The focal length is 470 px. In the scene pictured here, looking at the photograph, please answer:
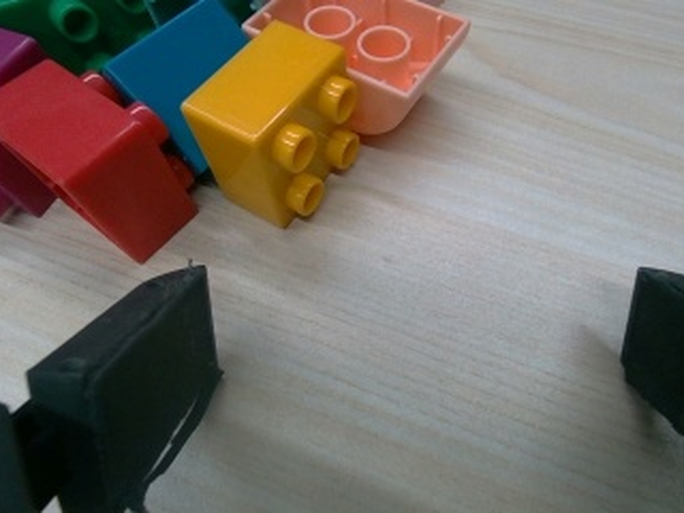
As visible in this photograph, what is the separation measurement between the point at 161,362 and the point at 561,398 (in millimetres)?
76

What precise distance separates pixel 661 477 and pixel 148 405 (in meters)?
0.09

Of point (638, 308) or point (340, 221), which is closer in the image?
point (638, 308)

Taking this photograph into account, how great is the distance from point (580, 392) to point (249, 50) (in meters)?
0.10

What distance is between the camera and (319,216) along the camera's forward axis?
11.8cm

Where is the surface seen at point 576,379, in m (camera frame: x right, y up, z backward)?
(0.049, -0.026, -0.094)

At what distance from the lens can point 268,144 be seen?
0.09 meters

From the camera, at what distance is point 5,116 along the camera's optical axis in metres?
0.10

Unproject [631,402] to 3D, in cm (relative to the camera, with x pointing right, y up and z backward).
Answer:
(6.0, -3.0, -9.1)

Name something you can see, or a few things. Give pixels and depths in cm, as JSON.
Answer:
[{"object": "red brick", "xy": [86, 150], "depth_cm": 9.0}, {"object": "yellow brick", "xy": [270, 120], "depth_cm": 9.0}, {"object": "blue brick", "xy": [167, 56], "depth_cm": 10.6}, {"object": "peach brick", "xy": [375, 52], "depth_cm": 11.6}]

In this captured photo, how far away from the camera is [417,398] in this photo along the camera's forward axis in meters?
0.10

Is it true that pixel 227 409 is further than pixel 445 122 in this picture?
No

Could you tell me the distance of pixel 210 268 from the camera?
0.11 meters

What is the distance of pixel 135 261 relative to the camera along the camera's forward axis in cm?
11.5

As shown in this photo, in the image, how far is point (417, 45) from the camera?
0.12m

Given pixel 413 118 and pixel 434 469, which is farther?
pixel 413 118

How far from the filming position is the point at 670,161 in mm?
118

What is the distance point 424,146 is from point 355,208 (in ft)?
0.09
